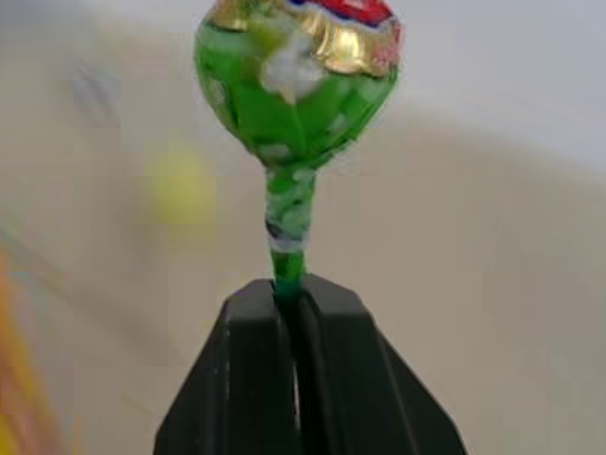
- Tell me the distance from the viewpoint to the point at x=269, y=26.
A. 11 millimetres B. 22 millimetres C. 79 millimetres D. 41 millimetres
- C
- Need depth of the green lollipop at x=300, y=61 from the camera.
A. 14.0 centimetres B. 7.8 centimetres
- B
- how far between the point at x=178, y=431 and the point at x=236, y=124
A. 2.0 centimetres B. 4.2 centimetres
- B
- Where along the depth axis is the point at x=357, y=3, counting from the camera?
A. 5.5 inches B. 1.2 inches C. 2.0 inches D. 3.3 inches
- D
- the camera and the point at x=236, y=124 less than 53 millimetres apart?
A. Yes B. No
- B
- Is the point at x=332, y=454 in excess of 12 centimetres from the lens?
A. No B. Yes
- A
